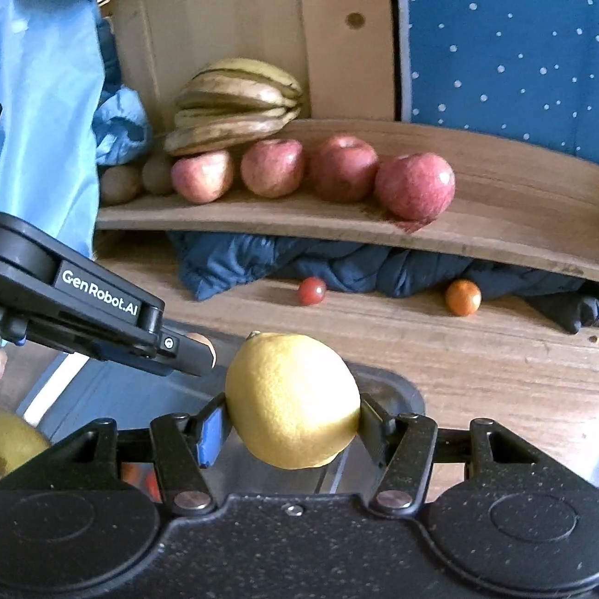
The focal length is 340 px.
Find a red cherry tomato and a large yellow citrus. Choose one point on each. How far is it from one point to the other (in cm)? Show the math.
Red cherry tomato: pixel (311, 292), depth ≈ 30.2 cm
Large yellow citrus: pixel (290, 391), depth ≈ 11.4 cm
Difference in the image plane ≈ 4.9 cm
Depth difference = 30.2 − 11.4 = 18.8 cm
Straight-line distance = √(difference in the image plane² + depth difference²) = √(4.9² + 18.8²) = 19.4 cm
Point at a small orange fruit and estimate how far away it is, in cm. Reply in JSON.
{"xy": [462, 294], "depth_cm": 27.2}
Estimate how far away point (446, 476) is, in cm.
18.0
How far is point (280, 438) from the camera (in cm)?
11.2
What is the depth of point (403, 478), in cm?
6.3
